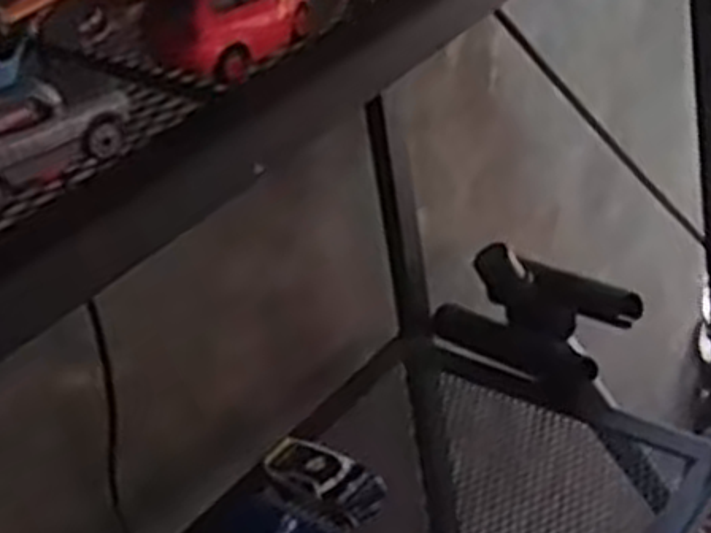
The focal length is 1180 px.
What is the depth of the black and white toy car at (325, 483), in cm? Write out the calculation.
Edges: (267, 454), (380, 509)
Real span ≈ 7.3 cm
Span in the image = √((380 - 267)² + (509 - 454)²) = 126 px
Distance = focal length × real span / span in the image = 1180 × 7.3 / 126 = 68.4 cm
